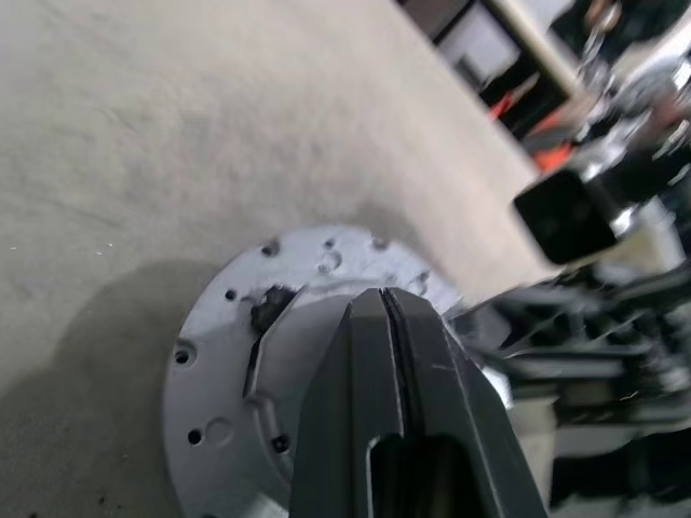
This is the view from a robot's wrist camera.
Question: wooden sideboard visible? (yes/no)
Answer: No.

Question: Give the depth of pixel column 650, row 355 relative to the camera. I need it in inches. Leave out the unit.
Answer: 4.4

